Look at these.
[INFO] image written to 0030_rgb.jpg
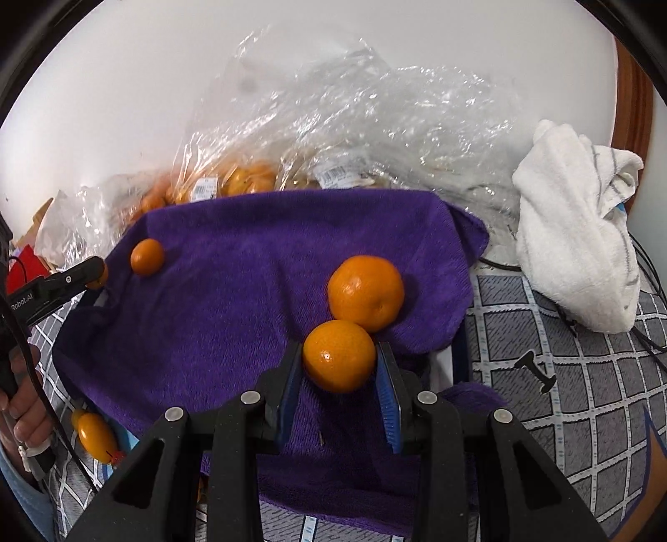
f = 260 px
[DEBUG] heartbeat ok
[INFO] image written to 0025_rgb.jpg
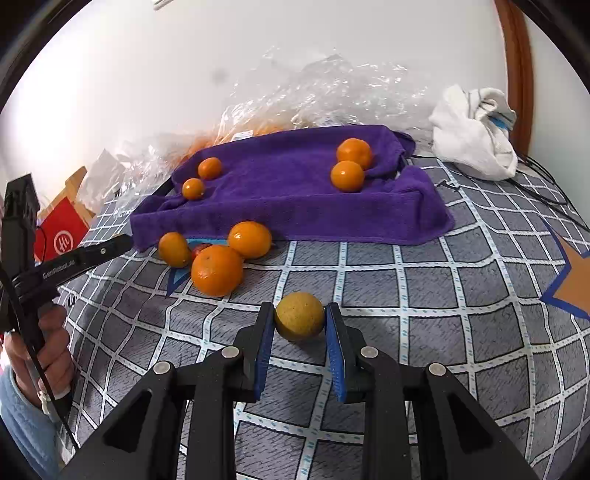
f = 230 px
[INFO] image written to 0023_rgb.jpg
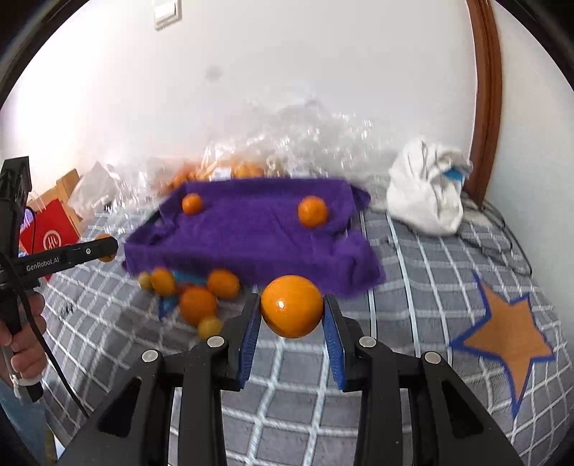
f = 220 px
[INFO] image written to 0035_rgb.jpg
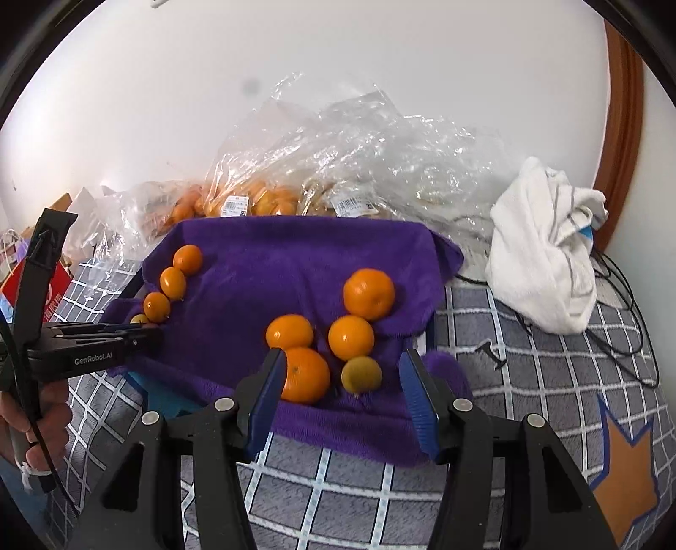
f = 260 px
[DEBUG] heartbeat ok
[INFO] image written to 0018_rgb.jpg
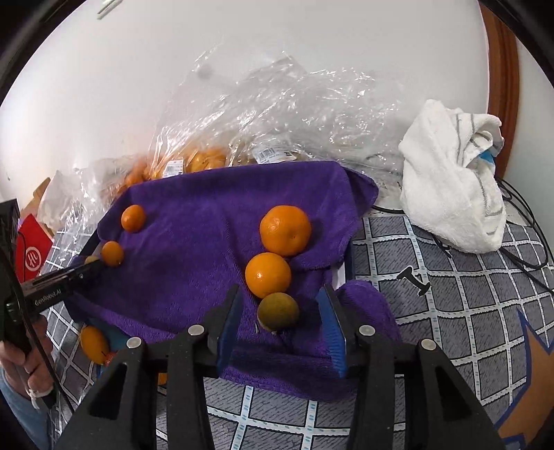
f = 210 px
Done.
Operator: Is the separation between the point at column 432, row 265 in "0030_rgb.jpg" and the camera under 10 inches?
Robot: Yes
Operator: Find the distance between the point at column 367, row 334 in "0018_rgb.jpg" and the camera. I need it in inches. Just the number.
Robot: 2.9
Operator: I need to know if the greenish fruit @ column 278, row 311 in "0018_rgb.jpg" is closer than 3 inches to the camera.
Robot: No
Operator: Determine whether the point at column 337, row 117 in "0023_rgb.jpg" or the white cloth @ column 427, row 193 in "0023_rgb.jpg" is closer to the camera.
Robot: white cloth @ column 427, row 193 in "0023_rgb.jpg"
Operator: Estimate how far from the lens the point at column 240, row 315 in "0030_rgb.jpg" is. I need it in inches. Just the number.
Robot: 6.6
